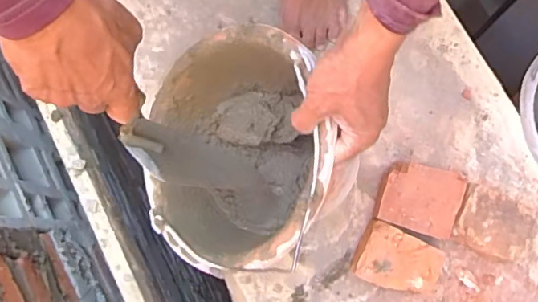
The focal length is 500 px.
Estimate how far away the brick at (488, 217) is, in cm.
68.5
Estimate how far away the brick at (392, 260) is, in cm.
67.3
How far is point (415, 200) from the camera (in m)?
0.654
